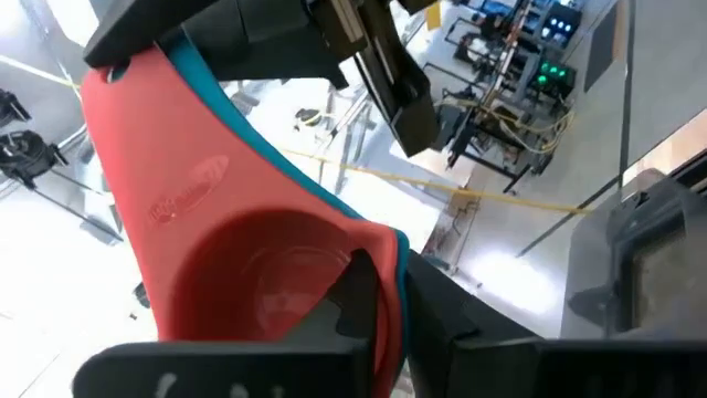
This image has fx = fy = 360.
What's the 3D distance the red handle at [116, 76] to the point at [346, 19]? Answer in a sentence.
=> Between the red handle at [116, 76] and the point at [346, 19], the distance is 0.08 m.
The red measuring cup at [211, 243] vs the point at [619, 93]: is the first one farther from the camera?
=> No
i need the depth for the red handle at [116, 76]
Answer in a sentence.
=> From the lens, the red handle at [116, 76] is about 0.11 m away.
Give me the direct distance from the red measuring cup at [211, 243] to the point at [561, 127]. Answer in a sentence.
=> The vector from the red measuring cup at [211, 243] to the point at [561, 127] has a length of 4.35 m.
Is the gap between the camera and the point at [346, 19] smaller than 0.07 m?
=> No
